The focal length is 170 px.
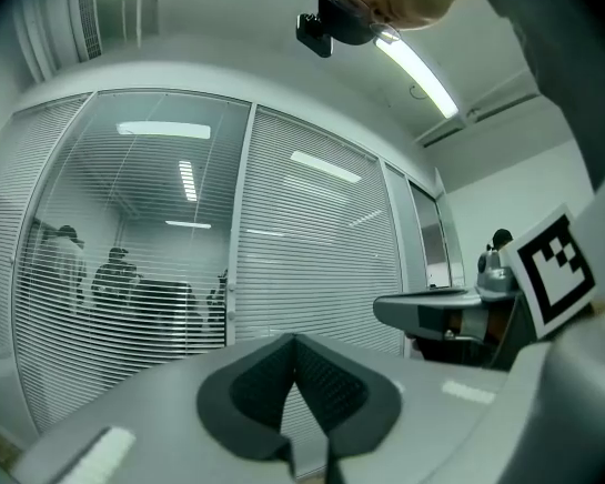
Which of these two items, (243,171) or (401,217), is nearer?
(243,171)

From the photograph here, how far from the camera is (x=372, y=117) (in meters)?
1.715

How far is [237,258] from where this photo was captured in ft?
2.076

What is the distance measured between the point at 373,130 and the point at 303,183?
136.1 centimetres

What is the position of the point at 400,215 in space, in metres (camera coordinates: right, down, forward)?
(0.827, -0.230, 1.316)

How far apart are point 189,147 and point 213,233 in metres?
0.483

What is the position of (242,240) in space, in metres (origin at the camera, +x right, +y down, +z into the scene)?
(-0.253, -0.009, 0.685)

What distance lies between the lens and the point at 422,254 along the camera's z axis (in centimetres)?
134.1

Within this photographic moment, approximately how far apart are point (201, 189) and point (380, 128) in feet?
6.731

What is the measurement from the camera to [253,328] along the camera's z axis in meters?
0.607

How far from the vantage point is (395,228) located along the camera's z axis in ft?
3.948

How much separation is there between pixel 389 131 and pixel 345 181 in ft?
4.780

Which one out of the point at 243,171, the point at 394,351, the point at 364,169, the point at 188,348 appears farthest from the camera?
the point at 364,169

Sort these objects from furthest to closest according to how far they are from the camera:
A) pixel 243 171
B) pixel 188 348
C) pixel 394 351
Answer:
pixel 394 351 → pixel 243 171 → pixel 188 348

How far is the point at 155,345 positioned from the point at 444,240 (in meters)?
2.769

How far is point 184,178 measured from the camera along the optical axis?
63.7cm

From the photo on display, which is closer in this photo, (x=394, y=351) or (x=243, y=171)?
(x=243, y=171)

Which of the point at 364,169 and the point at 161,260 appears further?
the point at 364,169

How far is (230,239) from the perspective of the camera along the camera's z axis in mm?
665

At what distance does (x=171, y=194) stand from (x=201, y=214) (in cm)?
16.5

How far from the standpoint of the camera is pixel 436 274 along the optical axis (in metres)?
1.507

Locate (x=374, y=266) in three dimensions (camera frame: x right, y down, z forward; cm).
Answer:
(45.6, 15.3, 100.6)

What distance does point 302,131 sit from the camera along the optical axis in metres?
1.070
